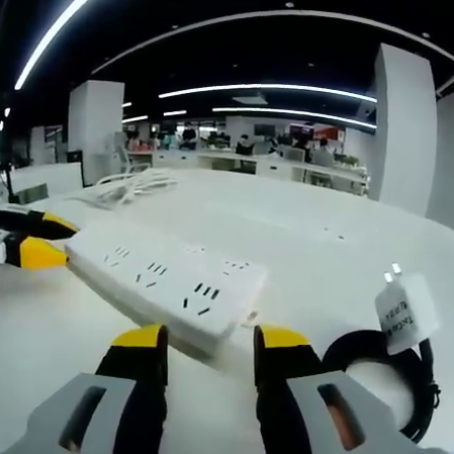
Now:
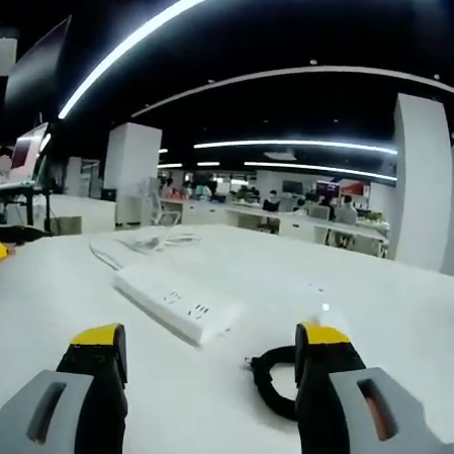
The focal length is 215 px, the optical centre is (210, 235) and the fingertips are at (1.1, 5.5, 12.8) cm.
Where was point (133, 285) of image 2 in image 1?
[91, 260]
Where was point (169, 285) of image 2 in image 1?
[147, 253]
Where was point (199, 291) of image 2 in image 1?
[195, 257]
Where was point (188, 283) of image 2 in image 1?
[174, 246]
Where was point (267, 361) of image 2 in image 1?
[339, 354]
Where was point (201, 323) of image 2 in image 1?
[209, 318]
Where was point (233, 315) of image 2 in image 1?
[256, 291]
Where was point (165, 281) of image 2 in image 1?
[140, 247]
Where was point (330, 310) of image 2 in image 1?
[403, 272]
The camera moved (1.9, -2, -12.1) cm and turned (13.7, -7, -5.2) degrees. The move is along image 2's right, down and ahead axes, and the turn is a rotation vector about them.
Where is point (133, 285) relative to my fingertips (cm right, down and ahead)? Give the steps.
Match in image 1: (91, 260)
Lens distortion: too large to triangulate
Estimated depth ≈ 30.4 cm
Right of the camera ≈ -11.5 cm
Down from the camera ≈ 7.6 cm
From the fingertips = (right, down, depth) - fingertips = (-11.5, 7.6, 30.4) - (1.1, 5.5, 12.8) = (-12.6, 2.1, 17.6) cm
Between the fingers? no
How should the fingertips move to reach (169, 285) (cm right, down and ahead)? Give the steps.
Match in image 1: (147, 253)
Lens distortion: too large to triangulate
Estimated depth ≈ 30.1 cm
Right of the camera ≈ -5.9 cm
Down from the camera ≈ 7.3 cm
From the fingertips = (right, down, depth) - fingertips = (-5.9, 7.3, 30.1) - (1.1, 5.5, 12.8) = (-7.0, 1.8, 17.3) cm
Between the fingers? no
